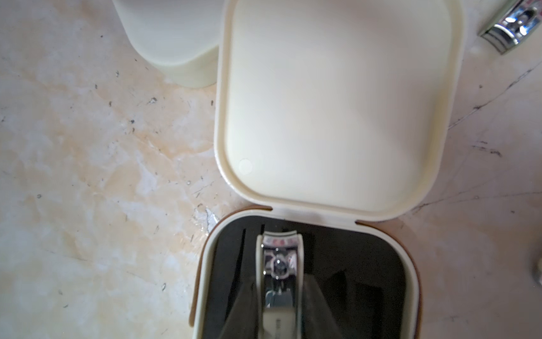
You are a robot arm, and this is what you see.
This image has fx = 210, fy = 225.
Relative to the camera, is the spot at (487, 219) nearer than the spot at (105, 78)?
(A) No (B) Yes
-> B
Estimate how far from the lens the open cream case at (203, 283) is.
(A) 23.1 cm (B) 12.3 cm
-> B
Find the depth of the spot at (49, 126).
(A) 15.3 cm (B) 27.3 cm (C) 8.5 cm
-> A
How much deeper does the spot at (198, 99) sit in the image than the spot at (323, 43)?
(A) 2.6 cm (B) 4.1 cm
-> B
